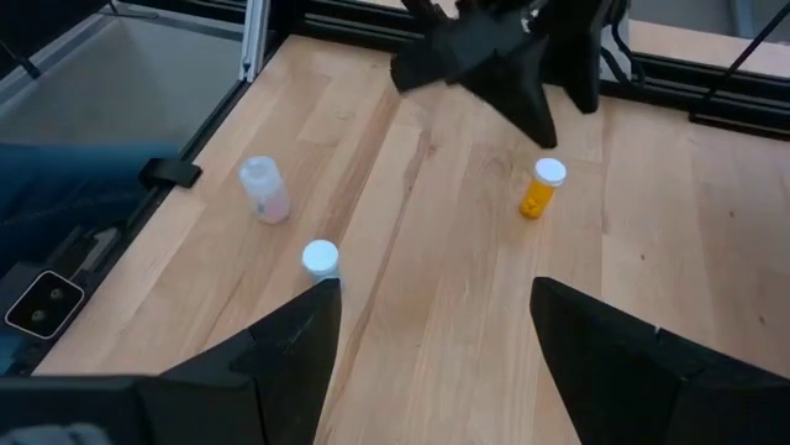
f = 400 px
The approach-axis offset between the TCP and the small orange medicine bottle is 24 centimetres.
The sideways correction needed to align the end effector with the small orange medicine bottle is 12 centimetres right.
